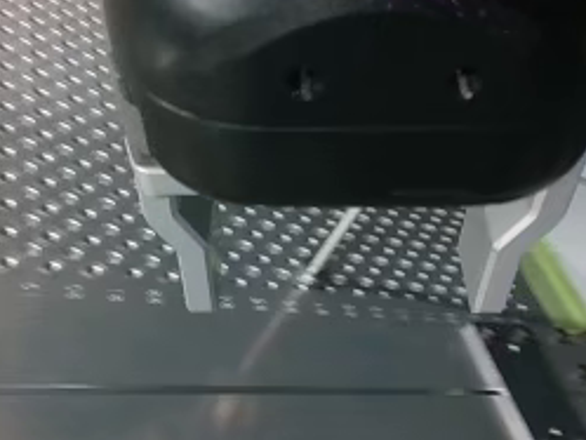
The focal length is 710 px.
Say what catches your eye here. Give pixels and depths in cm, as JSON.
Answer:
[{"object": "thin post", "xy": [330, 243], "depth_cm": 40.4}]

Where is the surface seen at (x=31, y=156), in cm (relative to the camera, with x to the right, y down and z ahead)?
(-14.3, -3.5, 39.5)

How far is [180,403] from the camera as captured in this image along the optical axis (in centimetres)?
32.2

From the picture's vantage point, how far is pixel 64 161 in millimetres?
404

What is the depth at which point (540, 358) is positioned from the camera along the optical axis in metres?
0.464

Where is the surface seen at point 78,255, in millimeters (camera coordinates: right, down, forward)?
(-108, 18, 361)

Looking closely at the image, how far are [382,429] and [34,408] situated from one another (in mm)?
172

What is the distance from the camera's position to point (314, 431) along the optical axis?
344 millimetres

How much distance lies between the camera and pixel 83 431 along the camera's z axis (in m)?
0.292

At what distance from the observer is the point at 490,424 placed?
403 millimetres

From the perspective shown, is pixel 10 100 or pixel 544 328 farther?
pixel 544 328

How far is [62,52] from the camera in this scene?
1.566 ft

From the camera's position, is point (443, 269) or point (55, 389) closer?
point (55, 389)

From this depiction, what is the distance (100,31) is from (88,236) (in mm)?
206

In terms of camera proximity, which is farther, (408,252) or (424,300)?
(408,252)

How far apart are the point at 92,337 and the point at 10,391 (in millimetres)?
46

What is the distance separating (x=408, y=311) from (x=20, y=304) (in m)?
0.230

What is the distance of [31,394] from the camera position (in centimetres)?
29.4
